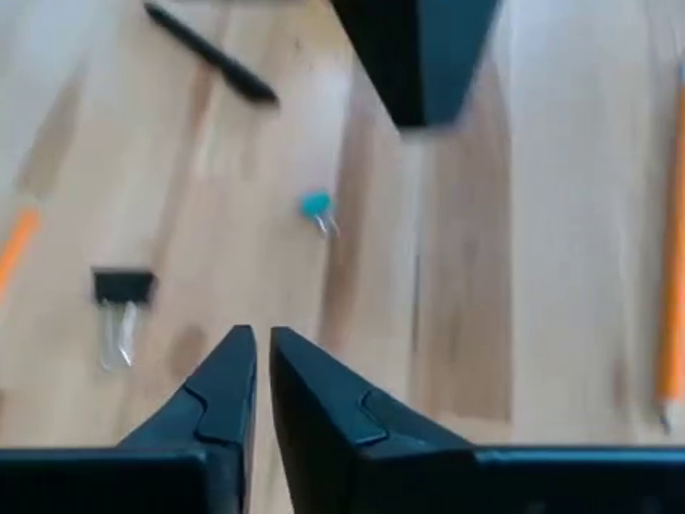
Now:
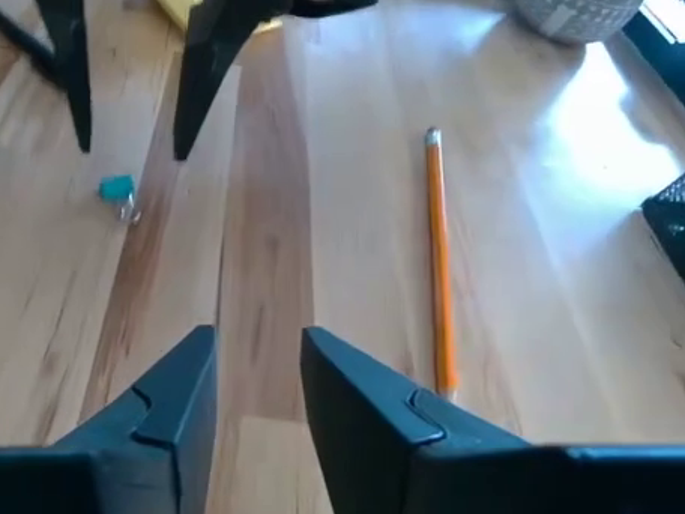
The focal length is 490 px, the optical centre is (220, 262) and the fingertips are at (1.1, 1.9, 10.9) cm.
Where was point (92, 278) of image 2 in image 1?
[304, 293]
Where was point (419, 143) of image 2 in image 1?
[668, 80]
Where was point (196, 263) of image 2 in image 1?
[392, 271]
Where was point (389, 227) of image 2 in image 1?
[612, 206]
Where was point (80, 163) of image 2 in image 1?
[280, 177]
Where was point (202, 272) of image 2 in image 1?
[398, 279]
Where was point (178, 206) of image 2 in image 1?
[371, 215]
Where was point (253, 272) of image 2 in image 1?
[448, 276]
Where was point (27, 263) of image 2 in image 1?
[252, 282]
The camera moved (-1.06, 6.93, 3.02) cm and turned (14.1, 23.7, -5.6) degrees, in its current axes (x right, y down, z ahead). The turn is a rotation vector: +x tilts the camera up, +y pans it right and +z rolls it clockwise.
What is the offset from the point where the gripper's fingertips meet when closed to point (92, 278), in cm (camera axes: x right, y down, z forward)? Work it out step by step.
Same point in image 1: (304, 293)
Lens distortion: small
Without the rotation = (304, 293) rotated by (-14.1, -23.7, 5.6) degrees = (86, 420)
Shift in y = 420 − 278 = 142 px
Pixels from centre = 420 − 262 = 158 px
Depth = (focal length × move down − pixels from centre × move ahead) / shift = (490 × 6.93 − 158 × 3.02) / 142 = (3395.7 − 477.16) / 142 = 2918.54 / 142 = 20.6 cm
Right of the camera = (x − centre x) × depth / focal length = (92 − 220) × 20.6 / 490 = -5.4 cm
Down from the camera = (y − centre y) × depth / focal length = (278 − 262) × 20.6 / 490 = 0.7 cm
Offset = (right, down, depth) − fingertips = (-5.4, 0.7, 20.6) − (1.1, 1.9, 10.9) = (-6.5, -1.2, 9.7) cm
If I closed now, would that point be between the fingertips? no
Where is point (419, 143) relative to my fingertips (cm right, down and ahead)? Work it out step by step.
Same point in image 1: (668, 80)
Lens distortion: small
Without the rotation = (668, 80) rotated by (-14.1, -23.7, 5.6) degrees = (382, 258)
Shift in y = 258 − 143 = 115 px
Pixels from centre = 258 − 262 = -4 px
Depth = (focal length × move down − pixels from centre × move ahead) / shift = (490 × 6.93 − (-4) × 3.02) / 115 = (3395.7 − (-12.08)) / 115 = 3407.78 / 115 = 29.6 cm
Right of the camera = (x − centre x) × depth / focal length = (419 − 220) × 29.6 / 490 = 12.0 cm
Down from the camera = (y − centre y) × depth / focal length = (143 − 262) × 29.6 / 490 = -7.2 cm
Offset = (right, down, depth) − fingertips = (12.0, -7.2, 29.6) − (1.1, 1.9, 10.9) = (10.9, -9.1, 18.7) cm
If I closed now, would that point be between the fingertips? no
